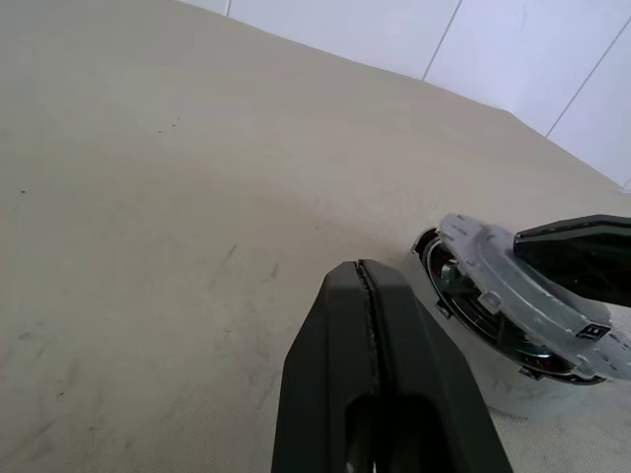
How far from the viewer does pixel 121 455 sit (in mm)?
101

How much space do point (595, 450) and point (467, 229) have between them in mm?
107

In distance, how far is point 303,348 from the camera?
0.068m

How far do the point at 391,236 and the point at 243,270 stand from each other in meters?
0.106

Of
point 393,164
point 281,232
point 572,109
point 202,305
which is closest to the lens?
point 202,305

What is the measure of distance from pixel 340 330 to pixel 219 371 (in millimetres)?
79

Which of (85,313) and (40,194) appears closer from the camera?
(85,313)

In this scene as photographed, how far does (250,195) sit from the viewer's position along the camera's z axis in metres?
0.224

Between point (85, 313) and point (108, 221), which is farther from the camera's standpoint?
point (108, 221)

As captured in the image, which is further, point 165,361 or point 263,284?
point 263,284

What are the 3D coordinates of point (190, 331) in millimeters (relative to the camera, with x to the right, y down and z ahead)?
(-46, 32, 139)

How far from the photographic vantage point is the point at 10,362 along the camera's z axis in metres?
0.111

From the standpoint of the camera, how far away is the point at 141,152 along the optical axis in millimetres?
221

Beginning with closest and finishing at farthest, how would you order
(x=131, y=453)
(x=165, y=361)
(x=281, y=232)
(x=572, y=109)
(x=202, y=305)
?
(x=131, y=453) → (x=165, y=361) → (x=202, y=305) → (x=281, y=232) → (x=572, y=109)

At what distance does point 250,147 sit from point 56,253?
0.156m

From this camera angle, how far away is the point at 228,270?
0.171 meters

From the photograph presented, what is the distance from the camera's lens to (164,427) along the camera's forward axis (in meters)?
0.110

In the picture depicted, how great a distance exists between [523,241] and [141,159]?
19.9 centimetres

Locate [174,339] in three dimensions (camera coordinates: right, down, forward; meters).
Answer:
(-0.050, 0.034, 0.133)

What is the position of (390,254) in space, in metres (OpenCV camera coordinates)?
(0.042, 0.007, 0.225)

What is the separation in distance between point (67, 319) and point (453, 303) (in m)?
0.143

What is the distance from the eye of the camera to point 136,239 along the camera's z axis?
16.6 centimetres

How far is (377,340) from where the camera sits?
6.6 cm
